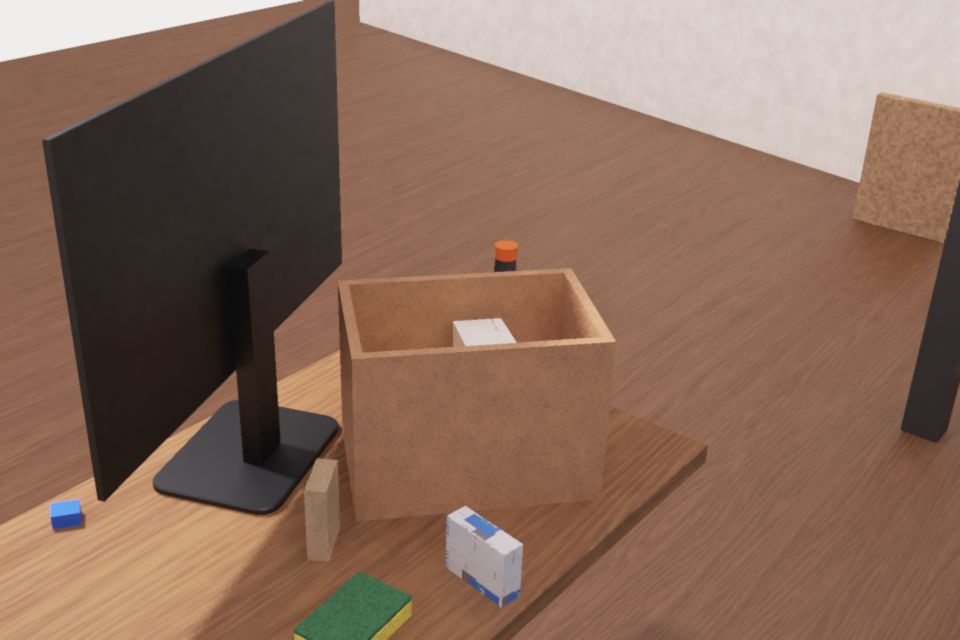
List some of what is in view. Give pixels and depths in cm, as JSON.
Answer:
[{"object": "block", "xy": [66, 514], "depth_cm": 131.0}, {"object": "monitor", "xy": [197, 262], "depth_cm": 123.5}]

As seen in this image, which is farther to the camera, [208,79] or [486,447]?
[486,447]

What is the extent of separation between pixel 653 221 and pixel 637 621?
209.9 centimetres

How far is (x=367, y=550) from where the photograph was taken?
51.01 inches

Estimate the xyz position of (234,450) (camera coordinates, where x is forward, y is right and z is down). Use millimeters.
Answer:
(1448, -313, 166)

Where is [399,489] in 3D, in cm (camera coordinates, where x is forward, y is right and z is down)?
(133.2, -9.4, 19.9)

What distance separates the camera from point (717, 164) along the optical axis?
4654 millimetres

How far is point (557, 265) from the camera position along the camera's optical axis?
372.7 centimetres

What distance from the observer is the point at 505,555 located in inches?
46.64

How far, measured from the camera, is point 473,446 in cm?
132.4

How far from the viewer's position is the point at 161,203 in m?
1.144

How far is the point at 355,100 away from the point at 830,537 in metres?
3.454

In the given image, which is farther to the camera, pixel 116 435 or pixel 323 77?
pixel 323 77

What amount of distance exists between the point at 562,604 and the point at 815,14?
301.9cm

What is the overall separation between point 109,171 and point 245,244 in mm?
302

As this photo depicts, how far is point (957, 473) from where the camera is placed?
273.0cm

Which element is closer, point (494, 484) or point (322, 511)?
point (322, 511)

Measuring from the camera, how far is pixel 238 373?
1.365 m
